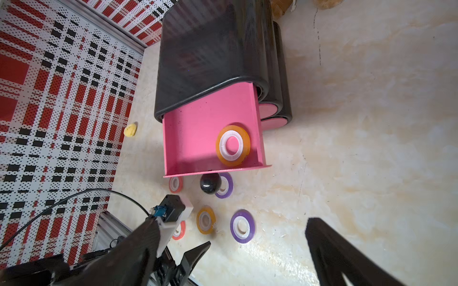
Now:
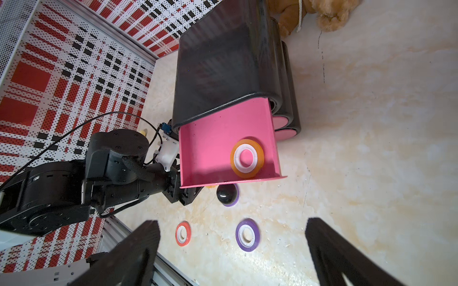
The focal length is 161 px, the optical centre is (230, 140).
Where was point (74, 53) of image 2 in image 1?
[54, 41]
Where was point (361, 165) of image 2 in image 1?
[359, 151]
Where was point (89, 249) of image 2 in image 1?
[84, 246]
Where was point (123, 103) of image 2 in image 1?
[112, 96]
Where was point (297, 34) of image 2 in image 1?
[291, 13]
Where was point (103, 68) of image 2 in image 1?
[88, 57]
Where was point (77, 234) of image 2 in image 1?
[71, 232]
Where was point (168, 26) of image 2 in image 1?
[155, 10]
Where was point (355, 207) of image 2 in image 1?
[353, 194]
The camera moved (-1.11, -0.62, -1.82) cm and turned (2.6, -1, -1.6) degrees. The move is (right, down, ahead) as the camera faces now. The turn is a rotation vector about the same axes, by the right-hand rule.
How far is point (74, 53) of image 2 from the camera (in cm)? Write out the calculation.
Match in image 1: (54, 41)
Lens distortion: small, but non-square pixels can throw off triangulation
Depth by eye ≈ 60.9 cm
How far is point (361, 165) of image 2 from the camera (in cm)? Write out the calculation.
Match in image 1: (359, 151)
Lens distortion: small
With the camera's turn undone = (359, 151) rotated by (-2.6, 1, 1.6) degrees = (364, 162)
Disparity in x = 364 − 361 = 3 px, too small to triangulate
Depth by eye ≈ 26.8 cm
